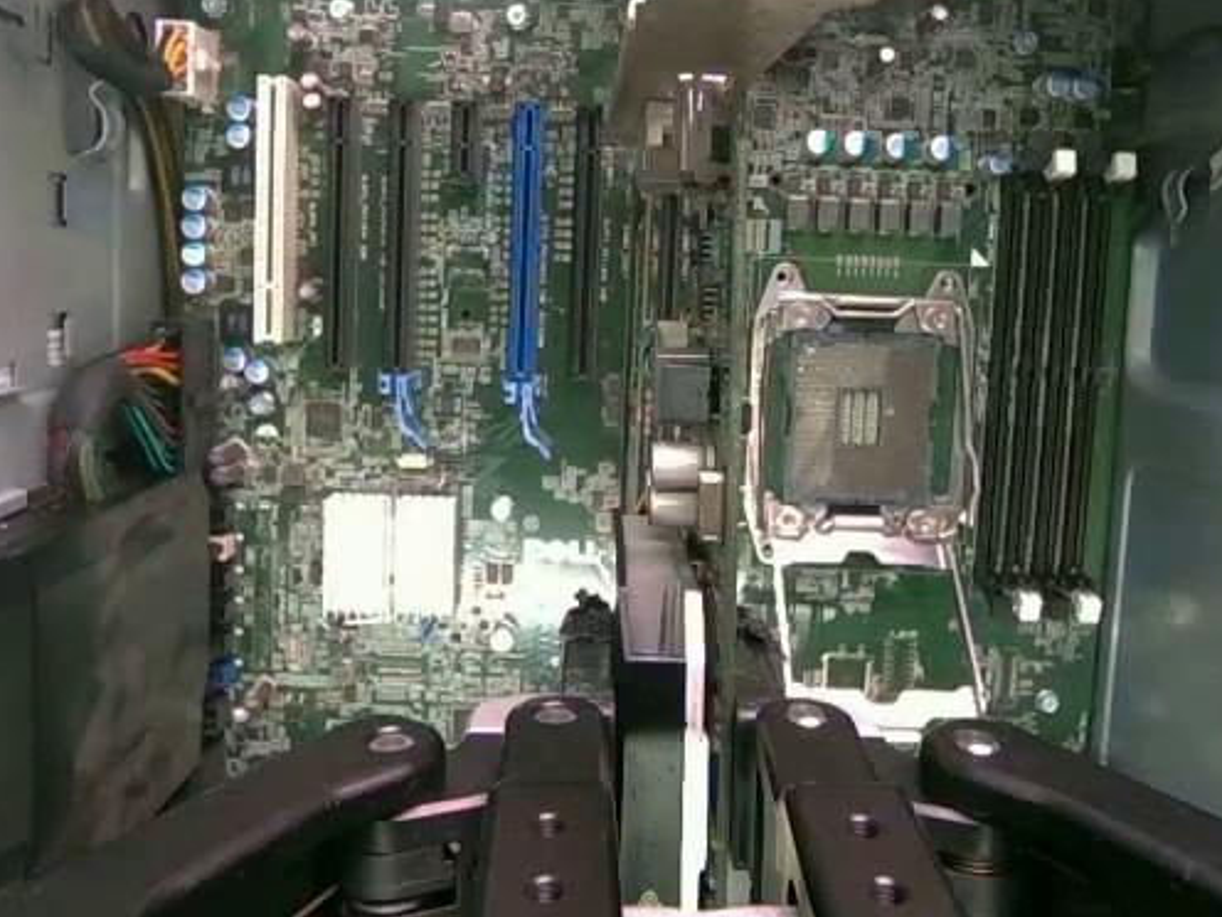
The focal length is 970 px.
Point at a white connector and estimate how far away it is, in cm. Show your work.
Location: (277, 223)
Edges: (274, 341), (277, 77)
Size in the image = sqrt((277 - 274)^2 + (341 - 77)^2) = 264 px
True size: about 8.5 cm
Depth = focal length * true size / size in the image = 970 * 8.5 / 264 = 31.2 cm
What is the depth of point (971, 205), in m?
0.328
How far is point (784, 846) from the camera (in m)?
0.086
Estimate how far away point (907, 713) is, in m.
0.292
